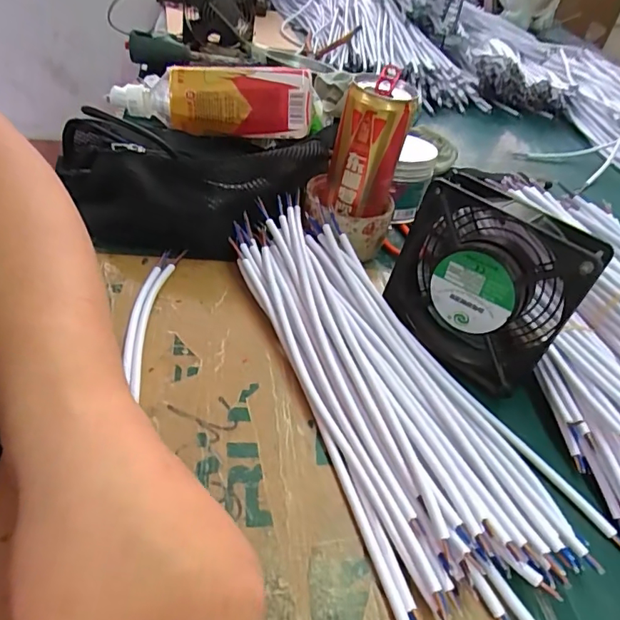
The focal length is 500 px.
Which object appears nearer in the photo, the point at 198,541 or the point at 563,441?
the point at 198,541

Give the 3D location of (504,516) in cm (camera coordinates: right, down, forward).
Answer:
(10.3, 11.0, 26.7)

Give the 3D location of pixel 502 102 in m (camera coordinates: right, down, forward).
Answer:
(0.345, -0.372, 0.897)

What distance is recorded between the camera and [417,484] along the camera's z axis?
0.900 ft

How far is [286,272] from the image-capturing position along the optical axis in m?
0.391

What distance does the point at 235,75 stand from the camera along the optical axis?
0.481 metres

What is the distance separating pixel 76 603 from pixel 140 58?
2.519 feet

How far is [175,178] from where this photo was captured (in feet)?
1.324

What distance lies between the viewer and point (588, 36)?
1935 mm

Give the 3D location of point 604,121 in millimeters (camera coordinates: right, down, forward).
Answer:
(514, -329, 880)

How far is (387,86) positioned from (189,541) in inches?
14.44

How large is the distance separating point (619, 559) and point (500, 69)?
2.765ft

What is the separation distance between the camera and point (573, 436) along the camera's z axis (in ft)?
1.100

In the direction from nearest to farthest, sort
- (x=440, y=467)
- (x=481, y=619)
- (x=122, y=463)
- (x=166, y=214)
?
(x=122, y=463) < (x=481, y=619) < (x=440, y=467) < (x=166, y=214)

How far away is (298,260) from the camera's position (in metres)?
0.396

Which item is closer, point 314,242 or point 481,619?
point 481,619

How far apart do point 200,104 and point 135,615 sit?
17.40 inches

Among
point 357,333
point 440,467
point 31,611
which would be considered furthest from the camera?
point 357,333

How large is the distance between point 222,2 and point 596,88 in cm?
67.3

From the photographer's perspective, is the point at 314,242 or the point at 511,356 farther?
the point at 314,242

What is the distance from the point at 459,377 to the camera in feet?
1.225

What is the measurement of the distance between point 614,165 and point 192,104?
0.630m

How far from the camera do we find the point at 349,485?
0.288m
